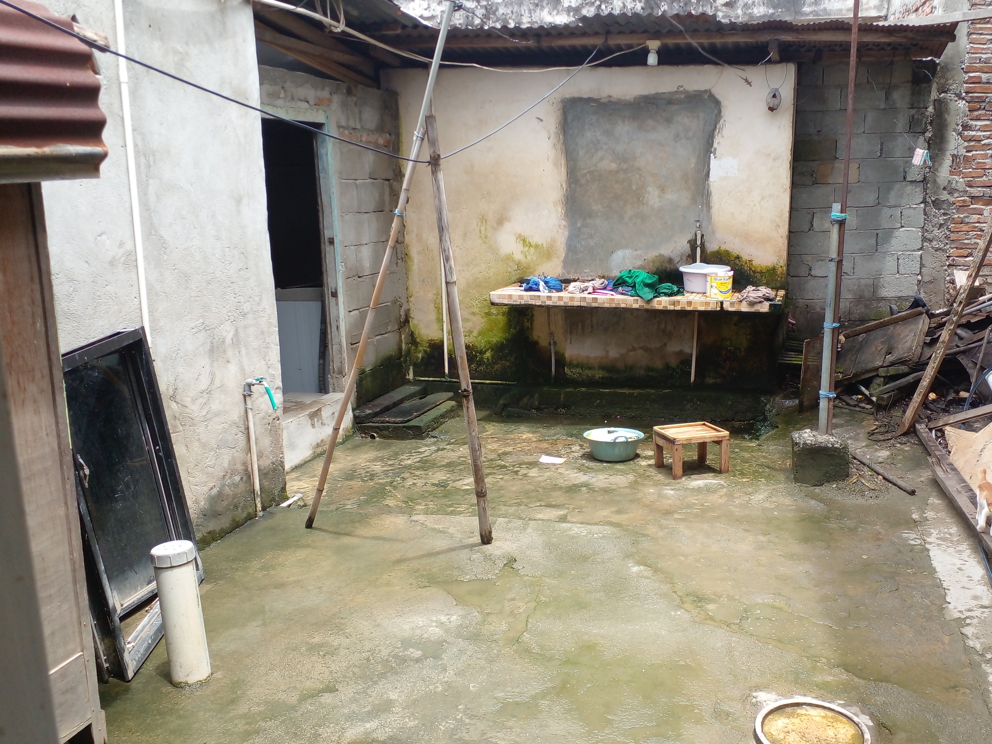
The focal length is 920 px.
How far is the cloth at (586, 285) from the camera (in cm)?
579.1
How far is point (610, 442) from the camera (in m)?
5.444
